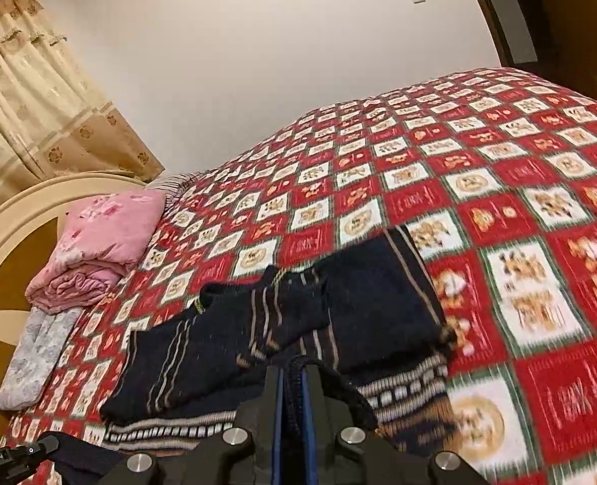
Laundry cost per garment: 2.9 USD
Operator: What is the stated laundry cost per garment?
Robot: 2.9 USD
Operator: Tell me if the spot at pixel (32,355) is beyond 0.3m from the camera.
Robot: yes
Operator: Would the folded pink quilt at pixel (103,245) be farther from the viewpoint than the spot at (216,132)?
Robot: no
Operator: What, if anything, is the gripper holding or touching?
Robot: A dark knitted garment.
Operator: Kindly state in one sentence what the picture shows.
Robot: The picture shows a gripper at a dark striped knitted garment lying on a bed with a red and white checked cover.
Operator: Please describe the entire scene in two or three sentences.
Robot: A bed is covered with a red and white checked spread decorated with printed pictures, and a dark knitted garment with light stripes lies upon it near the gripper. A folded pink floral bundle rests towards the left side of the bed, near a curved headboard. Beige patterned curtains hang at the upper left, beside a plain pale wall.
